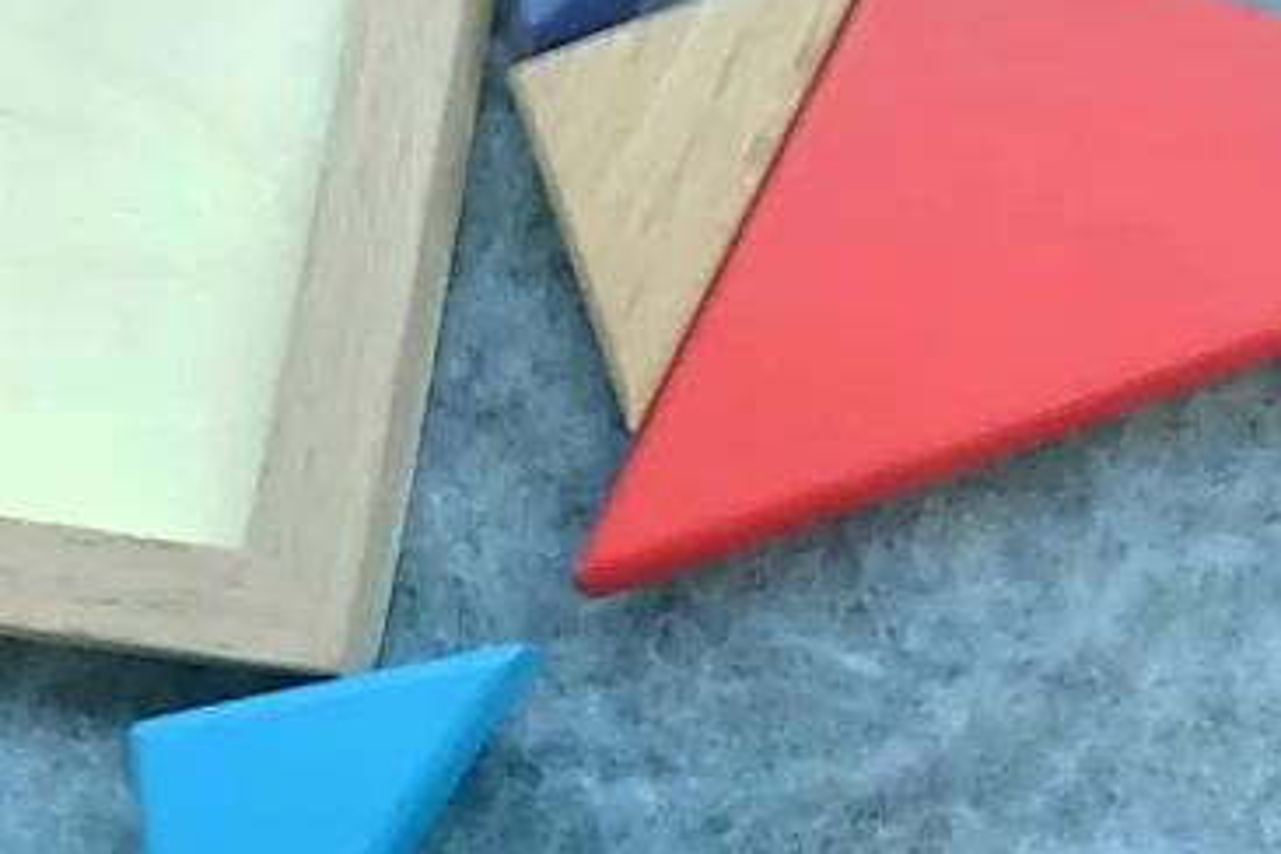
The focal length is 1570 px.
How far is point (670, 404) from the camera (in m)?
0.13
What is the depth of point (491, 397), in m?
0.14
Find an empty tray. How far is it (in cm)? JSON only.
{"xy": [397, 257], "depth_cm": 13.5}
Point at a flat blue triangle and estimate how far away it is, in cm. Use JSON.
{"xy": [292, 852], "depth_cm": 12.8}
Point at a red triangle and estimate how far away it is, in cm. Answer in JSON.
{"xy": [1079, 257], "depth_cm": 12.8}
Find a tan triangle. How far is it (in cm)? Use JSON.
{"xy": [677, 166], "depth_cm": 13.3}
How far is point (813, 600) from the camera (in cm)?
13.7
